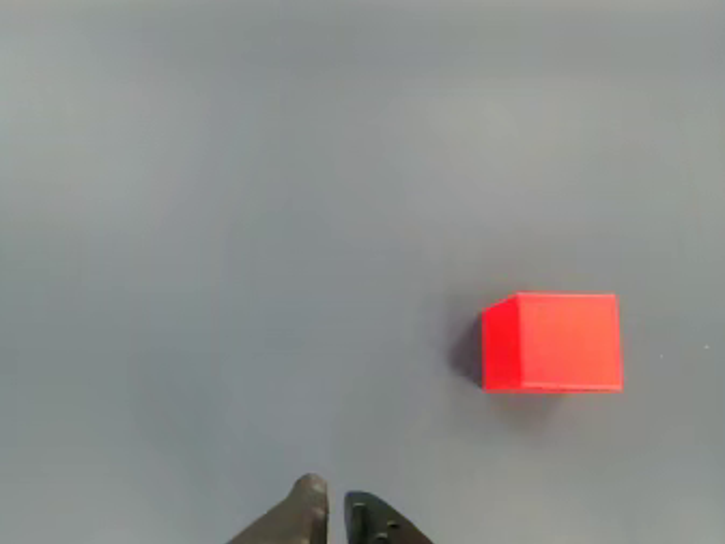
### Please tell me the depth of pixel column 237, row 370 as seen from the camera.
Approx. 21.8 cm

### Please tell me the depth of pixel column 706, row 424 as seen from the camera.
Approx. 25.1 cm

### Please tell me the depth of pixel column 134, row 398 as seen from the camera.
Approx. 20.6 cm

